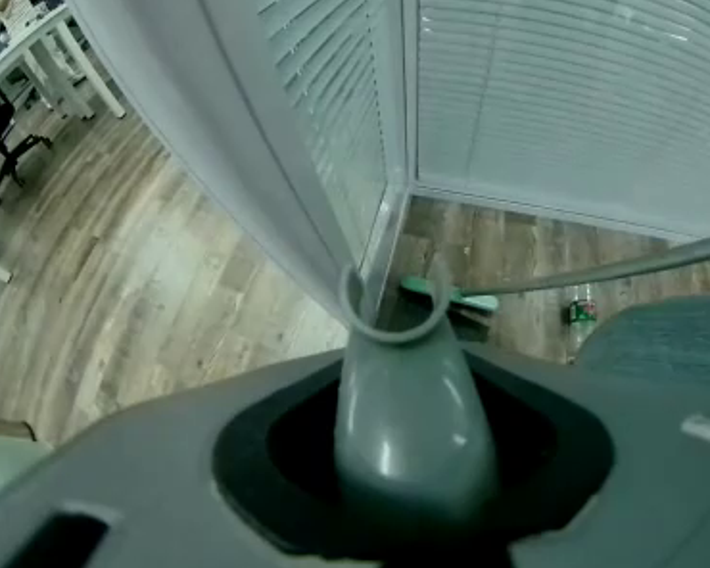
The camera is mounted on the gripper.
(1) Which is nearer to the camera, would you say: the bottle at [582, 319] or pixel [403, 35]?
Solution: Pixel [403, 35].
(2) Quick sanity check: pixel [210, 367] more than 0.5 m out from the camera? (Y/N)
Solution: Y.
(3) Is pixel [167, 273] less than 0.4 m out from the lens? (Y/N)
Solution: N.
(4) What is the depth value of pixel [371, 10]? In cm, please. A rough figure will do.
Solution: 30 cm.
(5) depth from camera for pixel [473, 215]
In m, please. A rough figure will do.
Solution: 0.81 m.
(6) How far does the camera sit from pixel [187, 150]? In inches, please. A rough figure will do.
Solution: 5 in.
